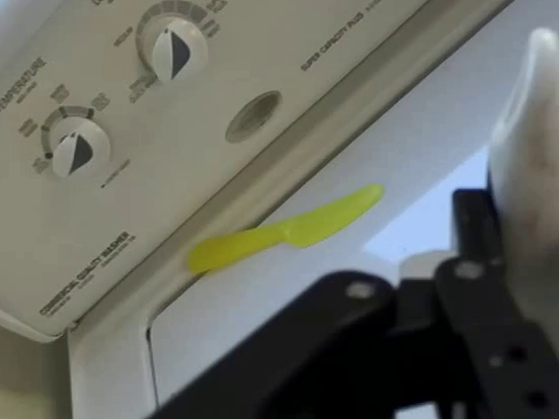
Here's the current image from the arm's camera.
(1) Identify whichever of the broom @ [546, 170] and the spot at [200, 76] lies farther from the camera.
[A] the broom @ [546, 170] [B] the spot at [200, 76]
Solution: [B] the spot at [200, 76]
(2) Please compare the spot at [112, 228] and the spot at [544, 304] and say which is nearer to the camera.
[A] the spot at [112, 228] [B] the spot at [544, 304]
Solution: [B] the spot at [544, 304]
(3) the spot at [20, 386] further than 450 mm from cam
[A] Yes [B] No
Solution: [A] Yes
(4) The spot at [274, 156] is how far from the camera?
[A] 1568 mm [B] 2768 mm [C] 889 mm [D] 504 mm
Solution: [D] 504 mm
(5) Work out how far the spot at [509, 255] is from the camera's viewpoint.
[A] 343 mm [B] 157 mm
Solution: [B] 157 mm
